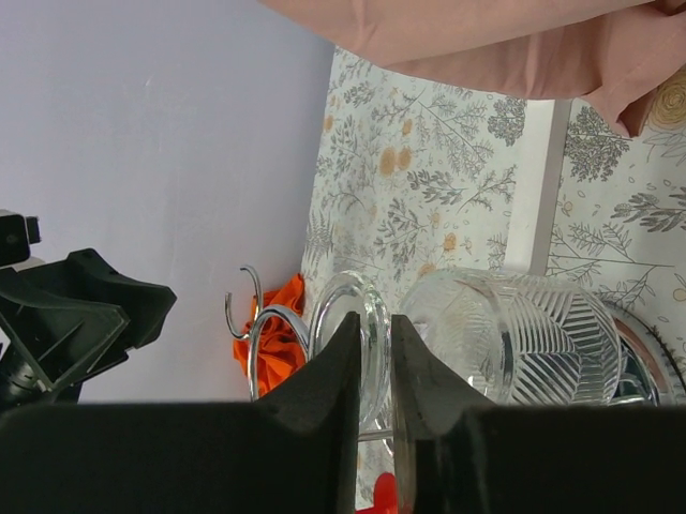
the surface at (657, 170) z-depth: 28.9 centimetres
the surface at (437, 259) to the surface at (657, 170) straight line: 23.9 centimetres
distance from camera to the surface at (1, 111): 67.2 centimetres
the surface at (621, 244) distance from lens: 30.9 centimetres
